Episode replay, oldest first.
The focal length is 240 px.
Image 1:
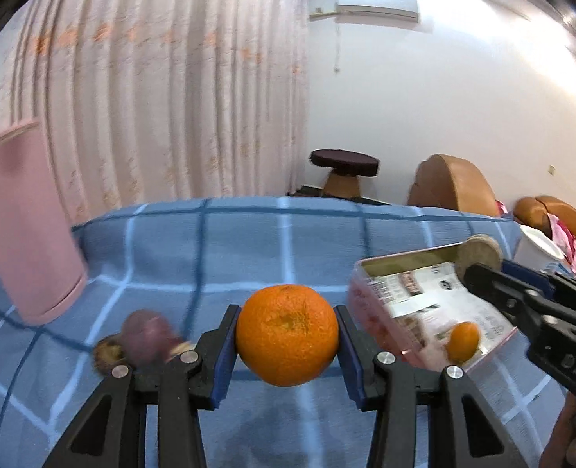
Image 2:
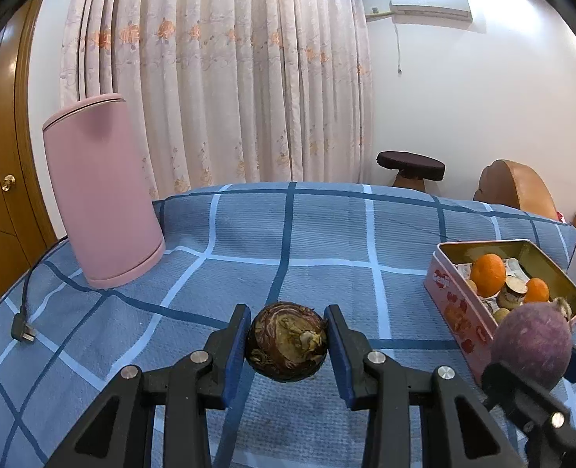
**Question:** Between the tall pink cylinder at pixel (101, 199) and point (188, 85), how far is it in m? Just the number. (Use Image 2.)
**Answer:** 0.90

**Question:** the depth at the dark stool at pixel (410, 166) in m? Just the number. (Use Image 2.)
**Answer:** 1.71

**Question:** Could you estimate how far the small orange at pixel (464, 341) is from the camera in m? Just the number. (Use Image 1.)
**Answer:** 0.16

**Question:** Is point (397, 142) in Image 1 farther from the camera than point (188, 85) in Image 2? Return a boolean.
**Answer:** True

